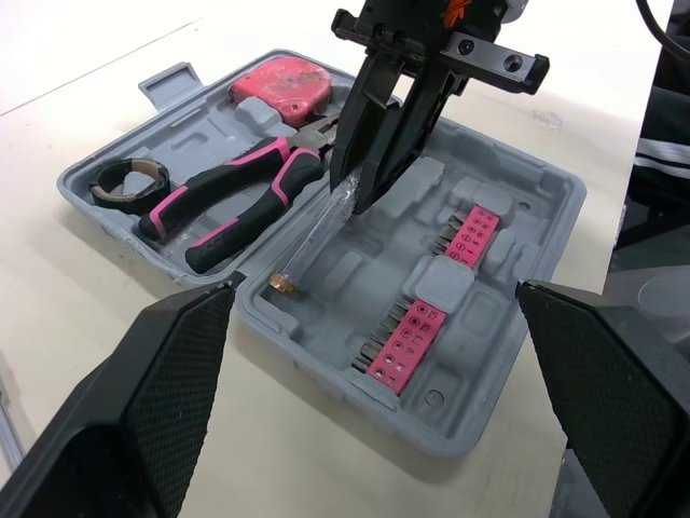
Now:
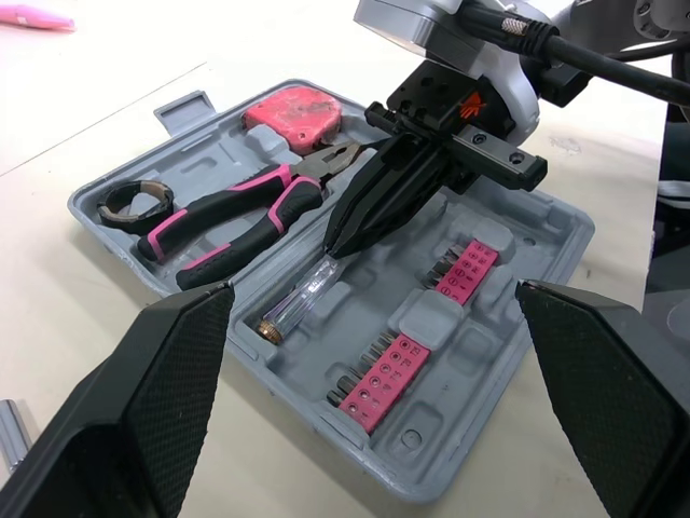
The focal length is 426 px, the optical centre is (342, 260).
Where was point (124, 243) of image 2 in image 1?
[124, 223]
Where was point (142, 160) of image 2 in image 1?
[131, 137]
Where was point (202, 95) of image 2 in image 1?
[187, 67]
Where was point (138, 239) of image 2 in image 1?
[138, 218]
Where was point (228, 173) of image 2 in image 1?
[222, 148]
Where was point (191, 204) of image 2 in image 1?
[189, 180]
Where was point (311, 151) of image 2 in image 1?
[304, 123]
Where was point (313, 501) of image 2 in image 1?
[347, 463]
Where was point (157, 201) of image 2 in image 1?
[152, 179]
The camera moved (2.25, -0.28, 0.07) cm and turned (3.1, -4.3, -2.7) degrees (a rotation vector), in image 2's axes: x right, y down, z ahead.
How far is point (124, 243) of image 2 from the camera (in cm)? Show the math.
In image 1: (124, 223)
Lens distortion: small
With the camera's turn undone = (124, 223) rotated by (-3.1, 4.3, 2.7) degrees = (165, 238)
Shift in x = 165 - 124 = 41 px
Pixels from centre = 165 - 342 = -177 px
Depth = (focal length * move right - pixels from centre * move ahead) / shift = (426 * 2.25 - (-177) * 0.07) / 41 = (958.5 - (-12.39)) / 41 = 970.89 / 41 = 23.7 cm
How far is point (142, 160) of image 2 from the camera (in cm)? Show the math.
In image 1: (131, 137)
Lens distortion: small
With the camera's turn undone = (131, 137) rotated by (-3.1, 4.3, 2.7) degrees = (177, 157)
Shift in x = 177 - 142 = 35 px
Pixels from centre = 177 - 342 = -165 px
Depth = (focal length * move right - pixels from centre * move ahead) / shift = (426 * 2.25 - (-165) * 0.07) / 35 = (958.5 - (-11.55)) / 35 = 970.05 / 35 = 27.7 cm
